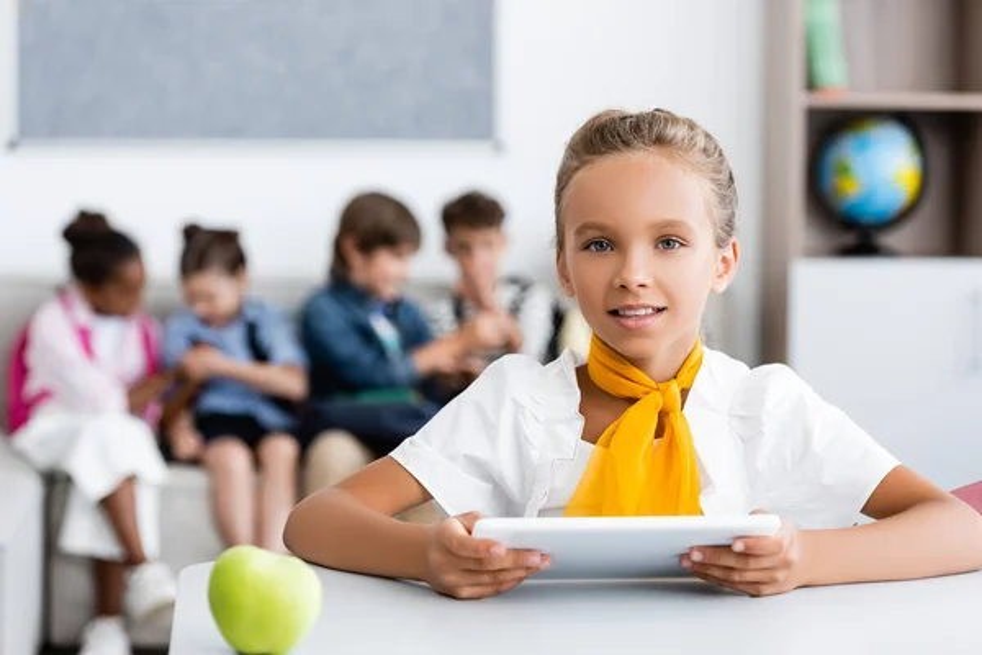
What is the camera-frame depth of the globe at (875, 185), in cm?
393.9
